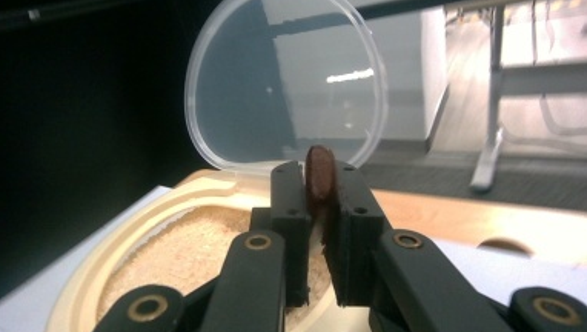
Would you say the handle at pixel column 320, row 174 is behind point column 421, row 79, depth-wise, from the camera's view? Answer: No
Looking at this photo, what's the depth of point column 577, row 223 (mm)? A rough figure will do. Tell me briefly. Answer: 357 millimeters or so.
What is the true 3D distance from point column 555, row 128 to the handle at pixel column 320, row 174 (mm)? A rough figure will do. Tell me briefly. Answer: Estimated: 2036 millimeters.
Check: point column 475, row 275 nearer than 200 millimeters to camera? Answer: No
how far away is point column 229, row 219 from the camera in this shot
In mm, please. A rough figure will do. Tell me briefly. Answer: Maybe 251 millimeters.
